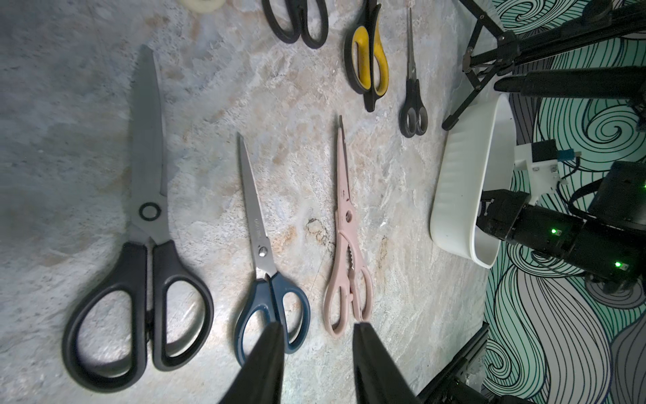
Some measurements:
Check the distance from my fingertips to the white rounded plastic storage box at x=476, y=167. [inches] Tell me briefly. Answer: That's about 13.0 inches.
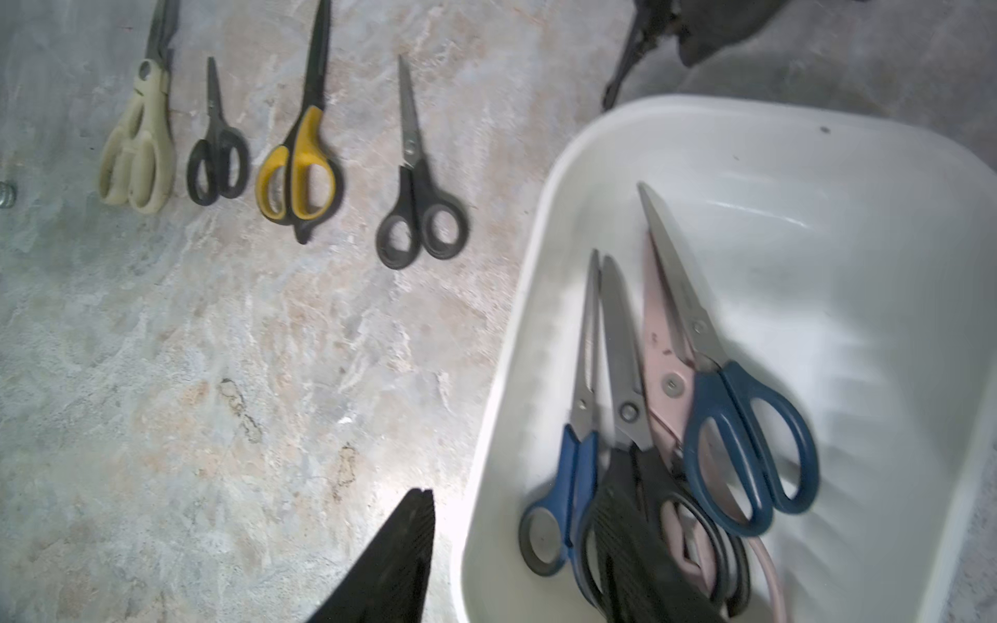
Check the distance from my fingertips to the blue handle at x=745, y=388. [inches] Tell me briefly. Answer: That's about 5.5 inches.
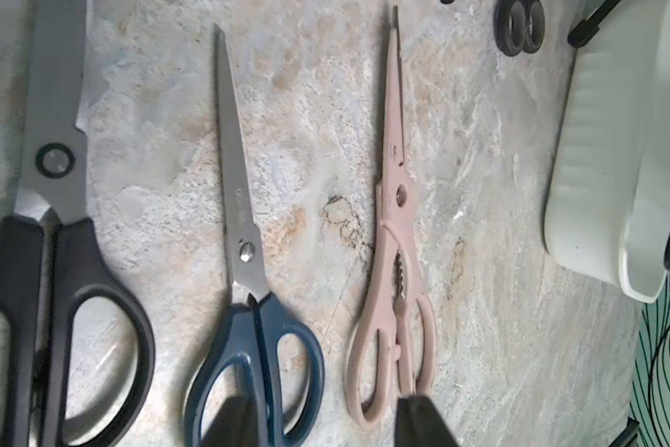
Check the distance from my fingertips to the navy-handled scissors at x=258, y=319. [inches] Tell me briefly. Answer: That's about 3.7 inches.
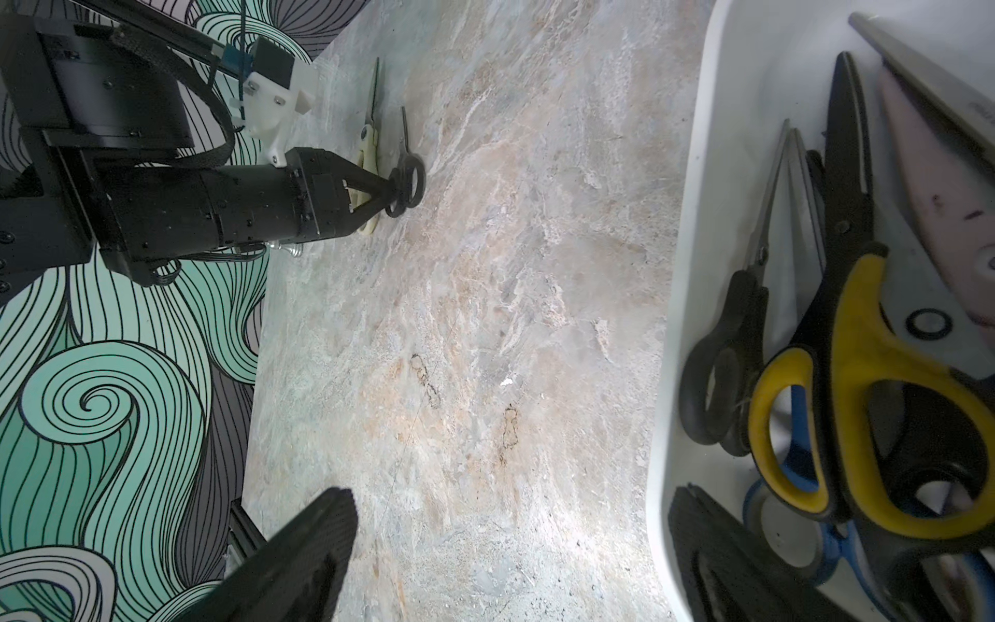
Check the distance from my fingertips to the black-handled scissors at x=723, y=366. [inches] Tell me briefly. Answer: That's about 3.3 inches.
